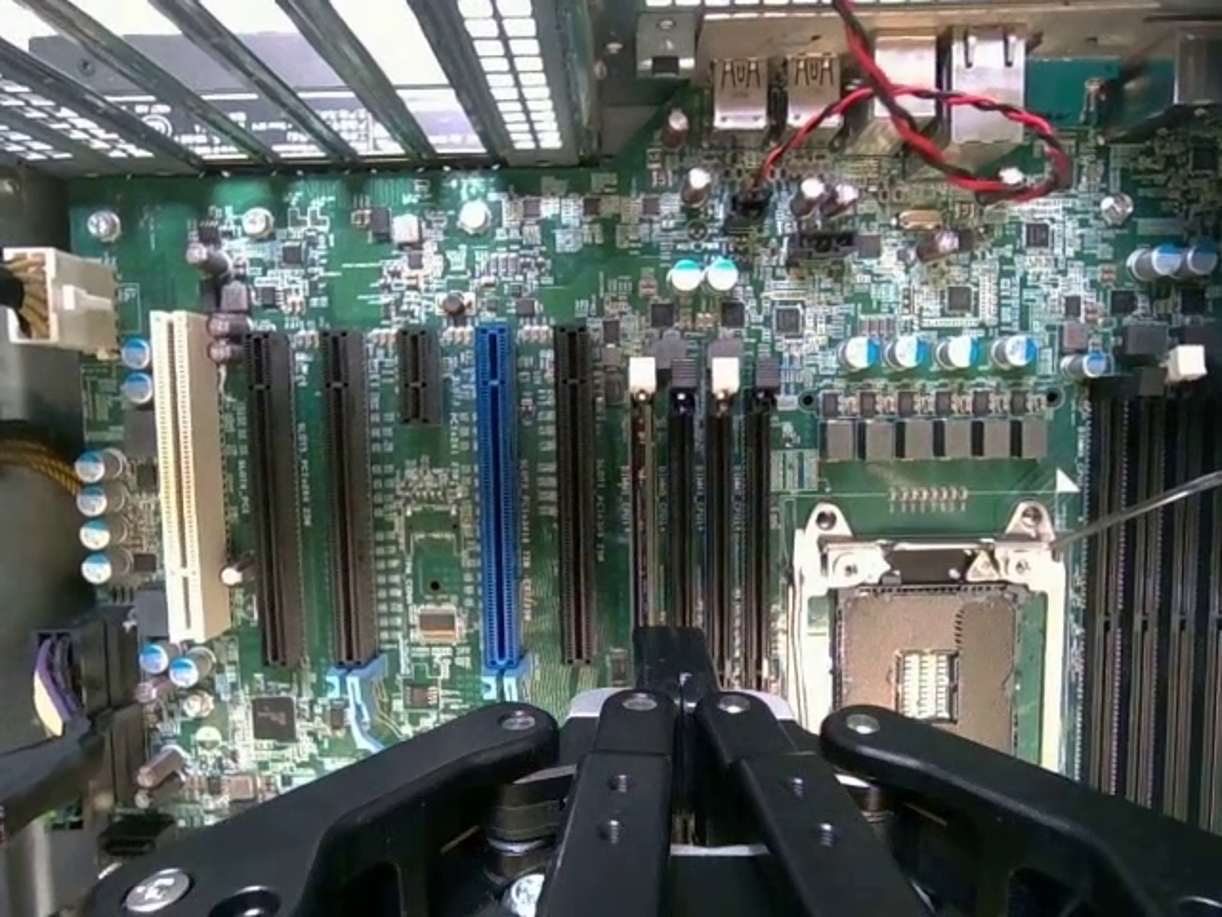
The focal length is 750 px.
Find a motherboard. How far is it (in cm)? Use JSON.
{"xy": [451, 428], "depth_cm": 20.5}
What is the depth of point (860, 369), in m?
0.197
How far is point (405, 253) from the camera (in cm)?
20.1
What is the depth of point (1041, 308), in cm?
20.0
